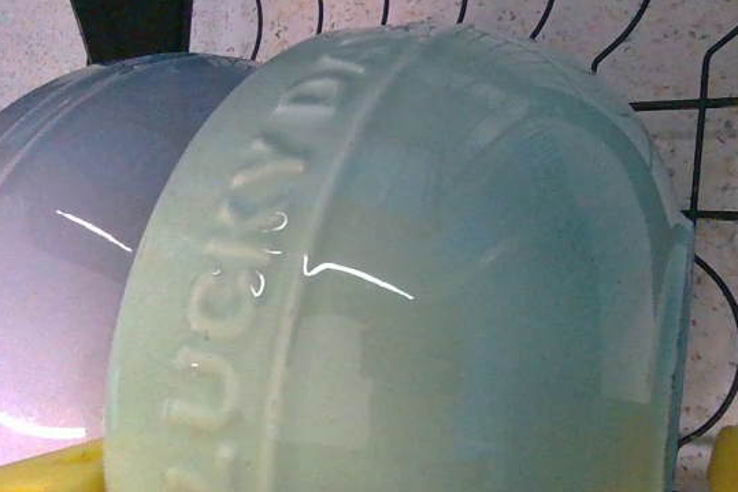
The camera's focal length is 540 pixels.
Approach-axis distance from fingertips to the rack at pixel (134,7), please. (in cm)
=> Around 20.4 centimetres.
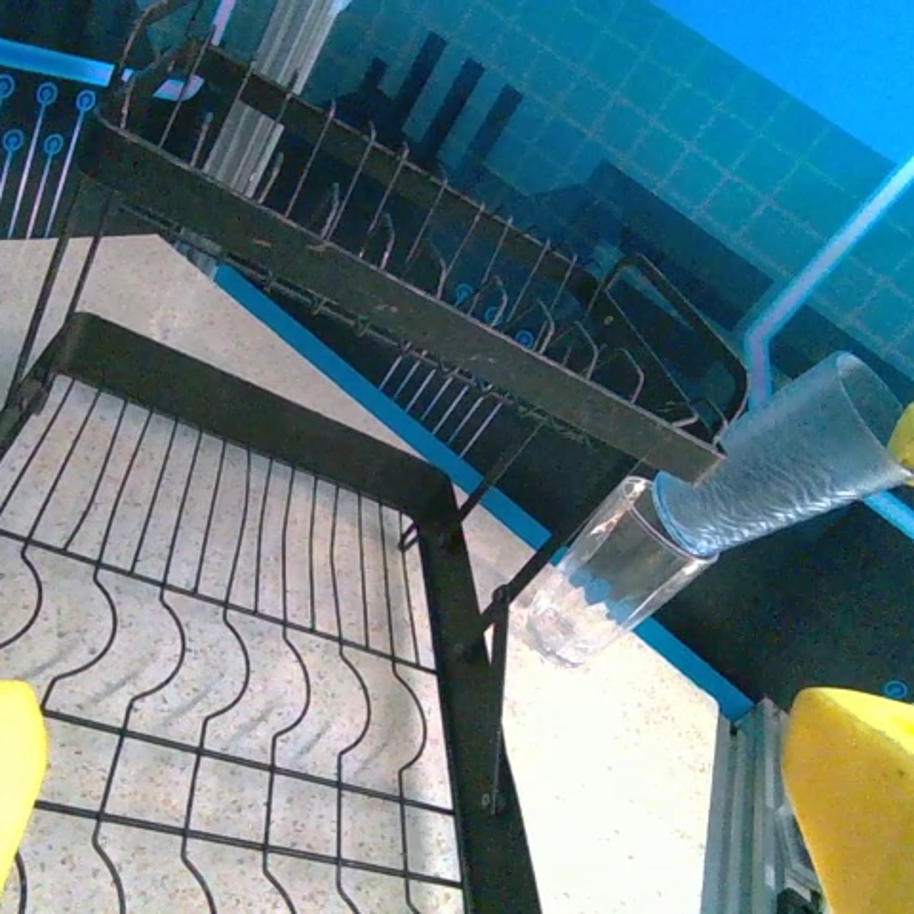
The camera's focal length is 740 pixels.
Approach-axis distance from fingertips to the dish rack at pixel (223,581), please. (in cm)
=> Around 29.6 centimetres.
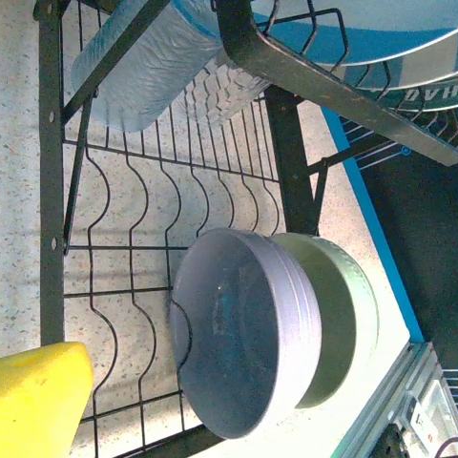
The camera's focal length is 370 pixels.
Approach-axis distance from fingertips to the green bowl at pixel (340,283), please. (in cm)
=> Around 17.4 centimetres.
